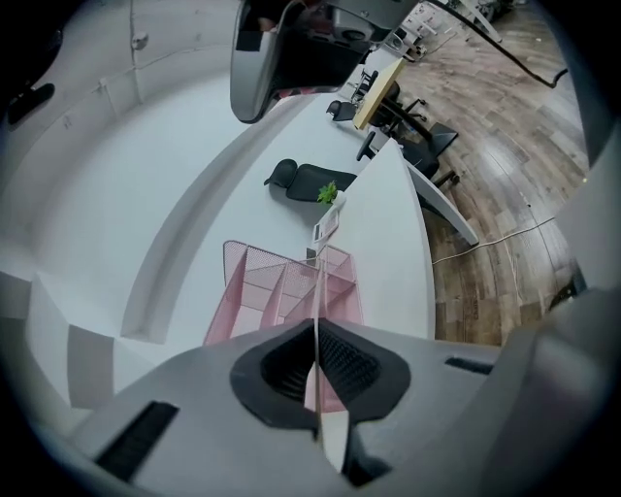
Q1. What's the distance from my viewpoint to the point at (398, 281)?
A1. 23.0 centimetres

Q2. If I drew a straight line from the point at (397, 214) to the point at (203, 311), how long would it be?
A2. 86.0 centimetres

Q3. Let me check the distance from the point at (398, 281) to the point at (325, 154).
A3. 152.0 centimetres

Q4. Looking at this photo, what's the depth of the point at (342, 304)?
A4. 32.5 centimetres

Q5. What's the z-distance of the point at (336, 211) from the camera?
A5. 60.5 centimetres

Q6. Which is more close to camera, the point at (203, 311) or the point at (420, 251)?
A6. the point at (420, 251)

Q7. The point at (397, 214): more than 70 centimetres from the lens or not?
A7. no

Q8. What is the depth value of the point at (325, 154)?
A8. 137.0 centimetres

